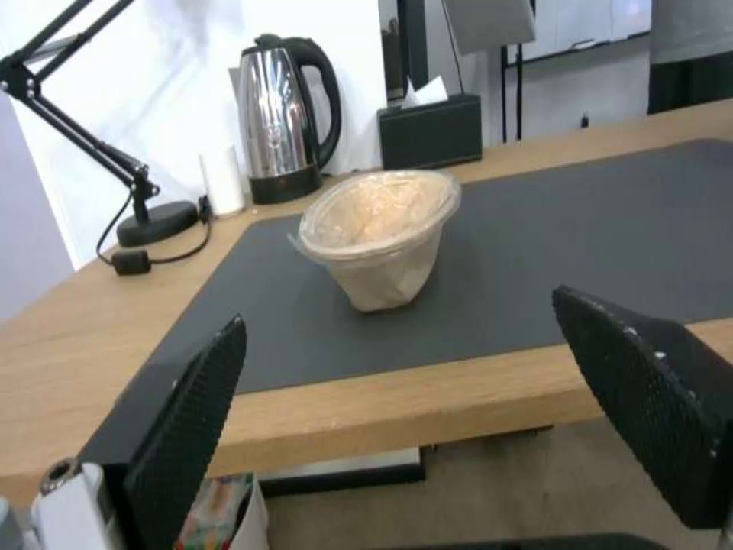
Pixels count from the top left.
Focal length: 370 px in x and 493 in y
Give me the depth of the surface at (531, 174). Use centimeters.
Depth: 60.6 centimeters.
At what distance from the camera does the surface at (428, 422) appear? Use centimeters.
24.2 centimeters from the camera.
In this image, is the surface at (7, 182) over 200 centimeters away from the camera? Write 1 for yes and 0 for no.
0
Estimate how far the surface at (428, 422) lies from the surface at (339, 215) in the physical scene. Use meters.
~0.211 meters
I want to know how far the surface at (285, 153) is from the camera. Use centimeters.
About 72.2 centimeters.
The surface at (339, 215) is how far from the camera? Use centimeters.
Close to 39.9 centimeters.
